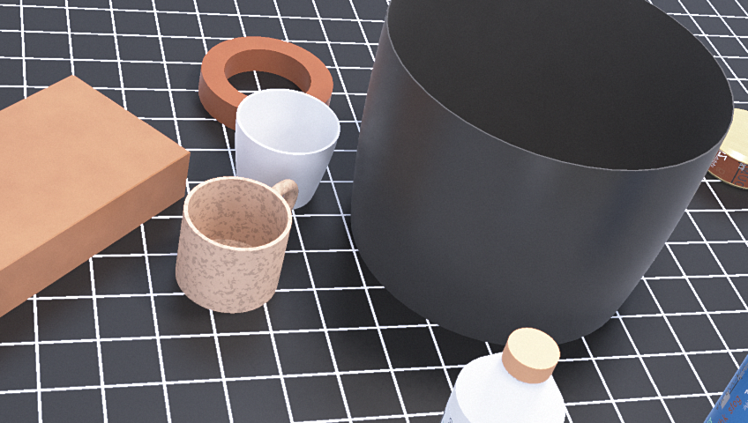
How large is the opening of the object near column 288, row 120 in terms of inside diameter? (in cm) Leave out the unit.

7.7

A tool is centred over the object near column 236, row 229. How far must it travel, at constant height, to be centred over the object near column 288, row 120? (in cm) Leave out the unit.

11.3

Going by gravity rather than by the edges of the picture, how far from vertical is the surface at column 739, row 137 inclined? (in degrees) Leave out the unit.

90

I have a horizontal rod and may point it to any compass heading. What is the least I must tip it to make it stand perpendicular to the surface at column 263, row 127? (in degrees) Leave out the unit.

8

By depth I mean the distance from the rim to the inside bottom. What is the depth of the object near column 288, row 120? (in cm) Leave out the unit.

6.1

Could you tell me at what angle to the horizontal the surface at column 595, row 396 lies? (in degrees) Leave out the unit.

0

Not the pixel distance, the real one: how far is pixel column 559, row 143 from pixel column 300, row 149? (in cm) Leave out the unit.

23.0

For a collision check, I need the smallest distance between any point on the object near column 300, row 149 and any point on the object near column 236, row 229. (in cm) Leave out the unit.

0.9

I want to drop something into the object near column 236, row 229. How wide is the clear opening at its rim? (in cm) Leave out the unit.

7.0

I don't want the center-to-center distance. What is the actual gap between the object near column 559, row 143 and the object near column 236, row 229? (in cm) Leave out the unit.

4.4

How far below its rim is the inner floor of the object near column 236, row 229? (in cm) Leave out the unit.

6.0

